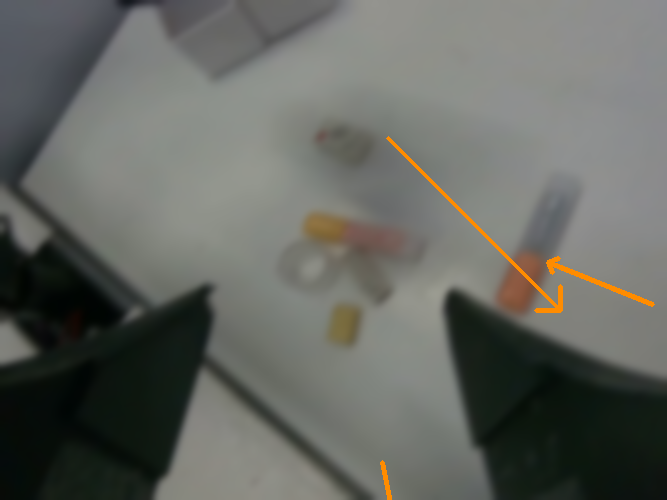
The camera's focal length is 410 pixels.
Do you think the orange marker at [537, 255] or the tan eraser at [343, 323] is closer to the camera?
the orange marker
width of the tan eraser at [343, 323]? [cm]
approximately 2.6 cm
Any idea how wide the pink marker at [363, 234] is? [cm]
approximately 2.4 cm
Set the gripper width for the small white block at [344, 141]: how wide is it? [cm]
approximately 3.4 cm
